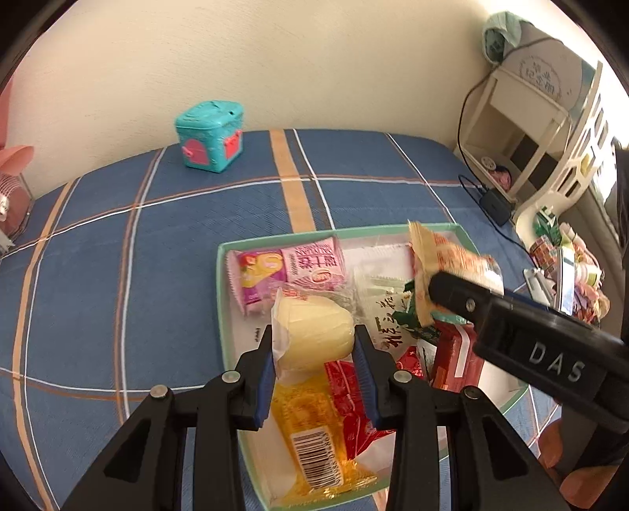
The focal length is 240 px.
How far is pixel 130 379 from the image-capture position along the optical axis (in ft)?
0.508

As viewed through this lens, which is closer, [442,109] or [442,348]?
[442,348]

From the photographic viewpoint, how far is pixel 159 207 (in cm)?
25.0

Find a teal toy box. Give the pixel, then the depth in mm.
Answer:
(210,136), 244 mm

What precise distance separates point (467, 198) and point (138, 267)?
0.507m

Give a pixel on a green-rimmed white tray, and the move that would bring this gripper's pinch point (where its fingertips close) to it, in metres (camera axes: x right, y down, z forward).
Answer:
(241, 333), offset (-0.059, 0.017, 0.057)

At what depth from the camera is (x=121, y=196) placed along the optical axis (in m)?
0.254

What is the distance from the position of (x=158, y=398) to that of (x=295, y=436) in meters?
0.094

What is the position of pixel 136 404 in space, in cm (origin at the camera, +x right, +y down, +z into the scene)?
(-15.5, 11.7, 14.5)

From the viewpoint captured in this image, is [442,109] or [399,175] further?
[442,109]

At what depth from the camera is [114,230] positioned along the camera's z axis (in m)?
0.224

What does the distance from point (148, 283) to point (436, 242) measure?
252mm

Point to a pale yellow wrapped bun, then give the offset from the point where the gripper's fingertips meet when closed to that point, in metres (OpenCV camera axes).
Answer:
(311, 333), offset (-0.001, -0.011, -0.041)

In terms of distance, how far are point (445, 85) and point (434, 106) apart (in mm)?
67

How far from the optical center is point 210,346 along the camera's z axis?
0.609ft

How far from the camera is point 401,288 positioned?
22.2 centimetres

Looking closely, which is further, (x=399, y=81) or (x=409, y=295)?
(x=399, y=81)

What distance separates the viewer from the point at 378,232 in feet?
0.823

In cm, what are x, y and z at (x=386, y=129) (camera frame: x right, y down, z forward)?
(16.0, -31.0, 44.8)

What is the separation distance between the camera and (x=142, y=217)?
239mm

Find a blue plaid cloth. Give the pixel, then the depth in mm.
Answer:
[118,255], 210 mm

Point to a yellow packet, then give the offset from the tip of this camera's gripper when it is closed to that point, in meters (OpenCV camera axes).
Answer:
(314, 432), offset (0.001, 0.064, -0.007)
